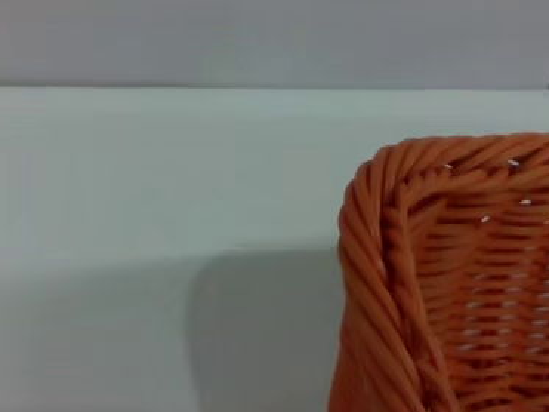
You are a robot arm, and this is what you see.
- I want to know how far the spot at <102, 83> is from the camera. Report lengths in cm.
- 36.0 cm.
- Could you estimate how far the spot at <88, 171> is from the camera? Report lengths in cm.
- 33.7 cm.
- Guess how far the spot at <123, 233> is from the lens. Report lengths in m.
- 0.325 m.
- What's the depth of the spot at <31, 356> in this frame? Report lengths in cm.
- 28.6 cm.
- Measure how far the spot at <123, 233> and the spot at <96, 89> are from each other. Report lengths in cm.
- 6.9 cm.
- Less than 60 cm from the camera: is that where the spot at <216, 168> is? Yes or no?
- Yes.
